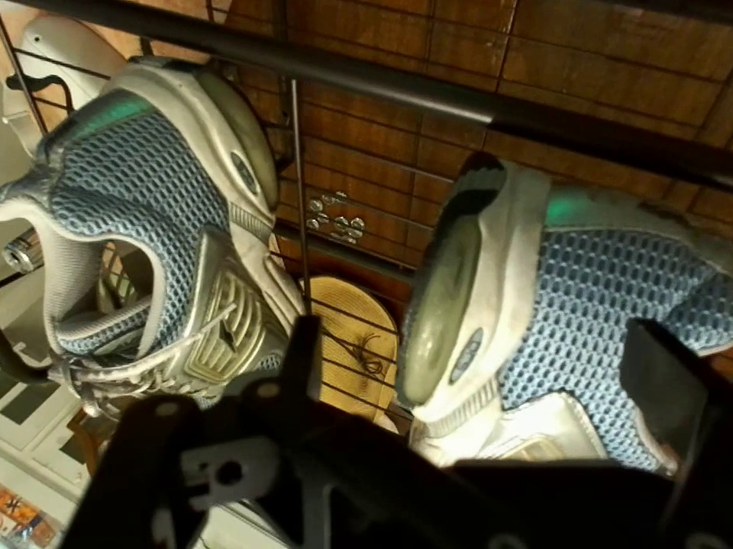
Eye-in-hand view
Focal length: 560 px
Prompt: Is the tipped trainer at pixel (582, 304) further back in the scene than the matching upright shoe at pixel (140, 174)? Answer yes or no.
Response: No.

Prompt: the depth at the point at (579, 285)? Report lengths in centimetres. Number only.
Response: 17.6

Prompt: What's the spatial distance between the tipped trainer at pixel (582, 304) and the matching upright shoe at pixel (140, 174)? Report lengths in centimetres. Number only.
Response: 17.7

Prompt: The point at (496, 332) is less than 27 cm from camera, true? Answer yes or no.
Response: Yes.

